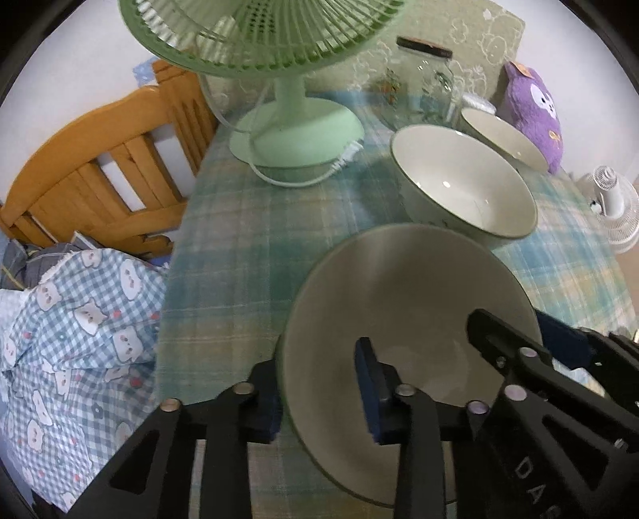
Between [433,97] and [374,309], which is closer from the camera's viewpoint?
[374,309]

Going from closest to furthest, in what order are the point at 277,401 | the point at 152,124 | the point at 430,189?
the point at 277,401, the point at 430,189, the point at 152,124

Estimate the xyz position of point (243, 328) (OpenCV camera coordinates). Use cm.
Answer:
(-5.5, 3.5, 16.1)

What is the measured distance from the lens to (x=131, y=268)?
0.440m

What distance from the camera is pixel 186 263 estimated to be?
186 millimetres

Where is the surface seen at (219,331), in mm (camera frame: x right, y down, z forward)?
(-72, 37, 160)

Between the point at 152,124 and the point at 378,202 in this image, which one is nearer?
the point at 378,202

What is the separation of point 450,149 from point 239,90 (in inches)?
13.43

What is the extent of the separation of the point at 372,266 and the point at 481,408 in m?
0.082

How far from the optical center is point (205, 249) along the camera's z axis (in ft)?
0.630

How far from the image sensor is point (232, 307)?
16.9cm

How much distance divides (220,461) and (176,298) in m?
0.159

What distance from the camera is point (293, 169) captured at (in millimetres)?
237

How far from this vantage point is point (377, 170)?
239mm

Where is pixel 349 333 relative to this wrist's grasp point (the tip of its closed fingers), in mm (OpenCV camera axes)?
(15, -6, -4)

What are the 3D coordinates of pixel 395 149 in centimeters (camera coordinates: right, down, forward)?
(5.1, -9.0, 14.9)

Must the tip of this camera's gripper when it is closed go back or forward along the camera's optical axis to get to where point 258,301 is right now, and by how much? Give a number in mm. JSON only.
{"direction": "forward", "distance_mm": 41}

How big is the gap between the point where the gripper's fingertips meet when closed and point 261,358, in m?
0.048

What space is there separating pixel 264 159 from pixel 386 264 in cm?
19.2

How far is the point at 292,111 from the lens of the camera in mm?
238

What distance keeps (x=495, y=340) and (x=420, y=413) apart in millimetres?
52

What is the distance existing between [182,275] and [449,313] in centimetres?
19.8

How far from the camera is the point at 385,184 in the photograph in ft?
0.751

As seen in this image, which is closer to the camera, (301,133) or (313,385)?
(313,385)

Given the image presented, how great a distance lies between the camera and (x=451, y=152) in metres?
0.176

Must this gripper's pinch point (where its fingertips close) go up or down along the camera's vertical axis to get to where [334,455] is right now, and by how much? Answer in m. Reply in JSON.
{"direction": "down", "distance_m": 0.030}

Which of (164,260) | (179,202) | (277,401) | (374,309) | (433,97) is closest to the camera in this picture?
(277,401)
